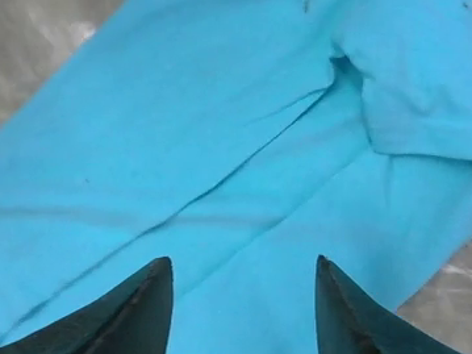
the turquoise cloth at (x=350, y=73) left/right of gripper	right
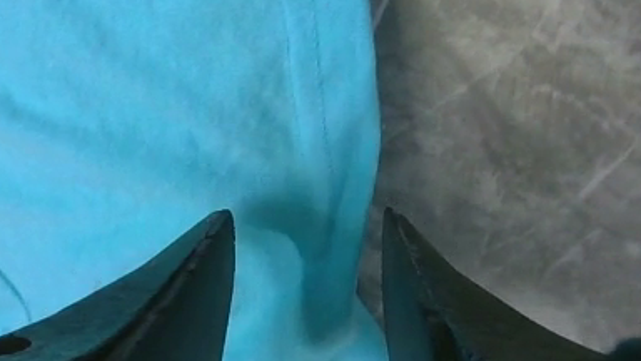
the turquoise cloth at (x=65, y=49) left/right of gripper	left
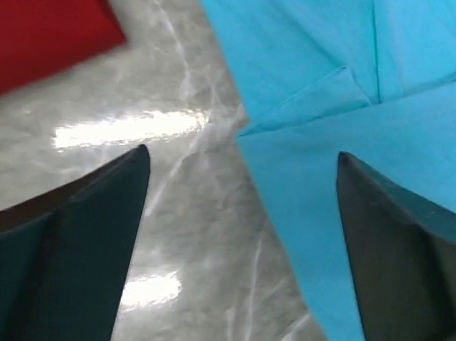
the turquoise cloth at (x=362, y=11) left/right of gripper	right
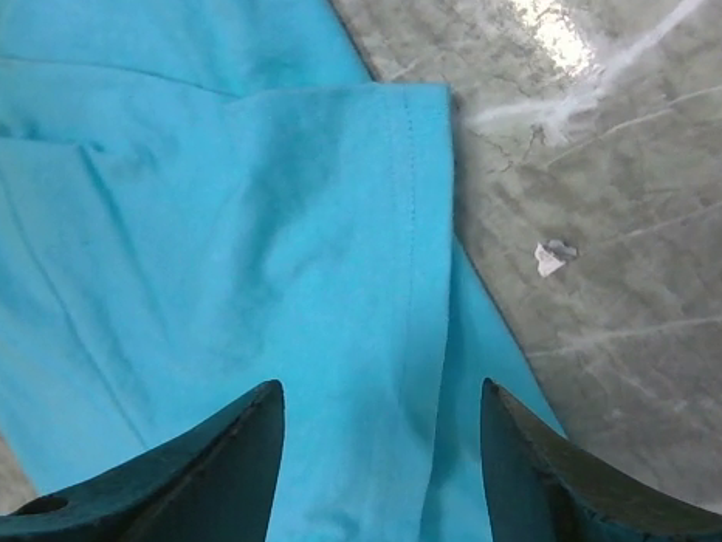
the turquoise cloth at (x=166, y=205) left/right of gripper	left
